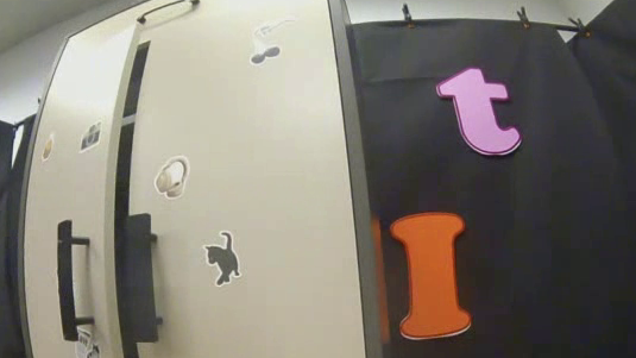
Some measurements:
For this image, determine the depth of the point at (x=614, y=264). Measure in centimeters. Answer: 71.2 cm
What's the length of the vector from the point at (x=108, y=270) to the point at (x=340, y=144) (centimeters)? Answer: 33.5 cm
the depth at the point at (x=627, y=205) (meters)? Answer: 0.755 m
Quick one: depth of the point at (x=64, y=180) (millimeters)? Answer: 494 mm
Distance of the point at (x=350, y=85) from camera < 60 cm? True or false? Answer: true
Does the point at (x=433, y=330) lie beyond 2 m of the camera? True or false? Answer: false
